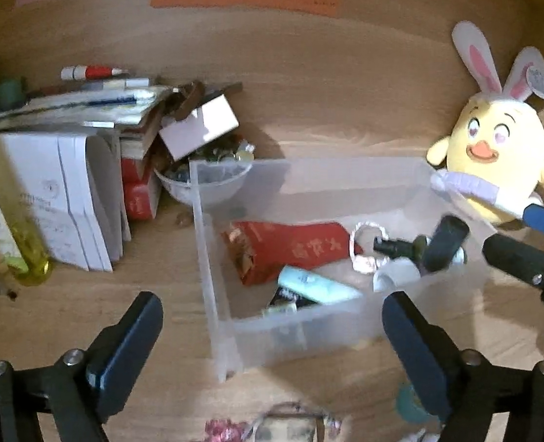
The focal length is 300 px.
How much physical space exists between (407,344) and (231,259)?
178 millimetres

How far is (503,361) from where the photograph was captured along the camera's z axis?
19.5 cm

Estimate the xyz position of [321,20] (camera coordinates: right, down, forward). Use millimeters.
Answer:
(56, -227, 282)

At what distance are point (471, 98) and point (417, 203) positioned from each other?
0.608 feet

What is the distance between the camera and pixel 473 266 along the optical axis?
0.619 ft

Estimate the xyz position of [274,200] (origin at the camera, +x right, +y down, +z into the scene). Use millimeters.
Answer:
(3, -20, 301)

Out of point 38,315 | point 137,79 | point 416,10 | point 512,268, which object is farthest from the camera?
point 416,10

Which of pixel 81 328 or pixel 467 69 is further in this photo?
pixel 467 69

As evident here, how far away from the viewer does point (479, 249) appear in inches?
9.52

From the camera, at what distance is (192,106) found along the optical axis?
0.255 metres

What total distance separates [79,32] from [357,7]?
322mm

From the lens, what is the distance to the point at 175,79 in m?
0.301

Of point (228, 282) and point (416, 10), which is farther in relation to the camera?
point (416, 10)

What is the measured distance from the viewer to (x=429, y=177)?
0.305 m

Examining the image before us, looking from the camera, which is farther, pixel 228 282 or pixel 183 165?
pixel 183 165

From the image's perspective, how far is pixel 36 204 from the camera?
7.84 inches

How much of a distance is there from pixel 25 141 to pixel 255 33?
253 millimetres

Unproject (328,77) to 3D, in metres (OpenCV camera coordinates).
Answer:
(0.069, -0.174, 0.330)

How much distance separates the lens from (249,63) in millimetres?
306

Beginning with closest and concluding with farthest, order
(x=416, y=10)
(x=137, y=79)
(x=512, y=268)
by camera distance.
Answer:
(x=512, y=268) < (x=137, y=79) < (x=416, y=10)

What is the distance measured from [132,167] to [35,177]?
9.1 cm

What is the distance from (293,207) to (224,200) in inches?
2.91

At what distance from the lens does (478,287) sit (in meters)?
0.236
